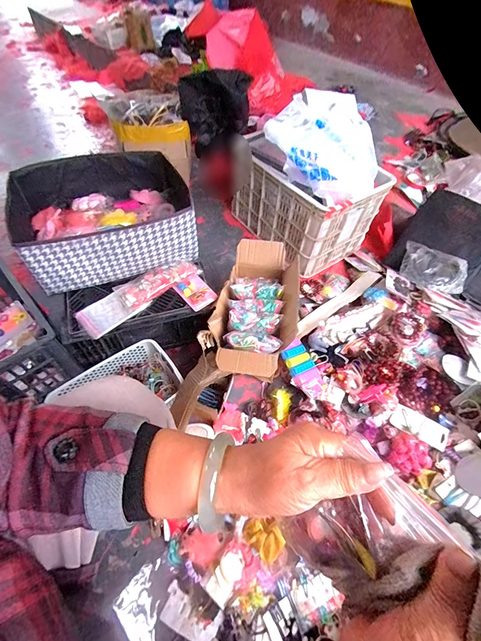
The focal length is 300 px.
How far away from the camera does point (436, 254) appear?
102.0 centimetres

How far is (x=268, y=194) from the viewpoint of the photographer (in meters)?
1.04

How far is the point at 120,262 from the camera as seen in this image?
75.6cm

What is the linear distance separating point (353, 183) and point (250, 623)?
113.7 centimetres

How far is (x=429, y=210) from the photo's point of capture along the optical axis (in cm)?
108.7

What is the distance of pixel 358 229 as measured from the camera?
43.03 inches

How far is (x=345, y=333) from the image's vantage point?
2.909 ft

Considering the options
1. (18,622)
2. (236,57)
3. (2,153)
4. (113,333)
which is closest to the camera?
(18,622)

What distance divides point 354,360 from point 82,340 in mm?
749

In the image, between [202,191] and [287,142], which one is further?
[202,191]

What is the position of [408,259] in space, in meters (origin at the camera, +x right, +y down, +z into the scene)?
(0.598, -0.218, 1.051)

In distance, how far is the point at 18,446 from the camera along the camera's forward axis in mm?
242

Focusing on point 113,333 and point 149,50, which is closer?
point 113,333

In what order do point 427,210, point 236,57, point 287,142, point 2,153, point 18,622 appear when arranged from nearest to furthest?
point 18,622 < point 287,142 < point 427,210 < point 236,57 < point 2,153

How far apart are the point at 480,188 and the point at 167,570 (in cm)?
152.5

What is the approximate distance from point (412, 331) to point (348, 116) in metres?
0.72

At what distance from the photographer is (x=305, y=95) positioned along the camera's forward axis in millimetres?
907

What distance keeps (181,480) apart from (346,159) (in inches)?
40.45

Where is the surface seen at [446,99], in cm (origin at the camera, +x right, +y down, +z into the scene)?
(112.5, -120.8, 161.5)

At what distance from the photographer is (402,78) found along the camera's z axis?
5.935 feet

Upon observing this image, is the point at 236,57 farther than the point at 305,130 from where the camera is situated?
Yes

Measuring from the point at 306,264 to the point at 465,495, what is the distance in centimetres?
77.3

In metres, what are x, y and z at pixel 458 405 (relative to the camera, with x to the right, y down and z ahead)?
(0.568, 0.222, 0.768)
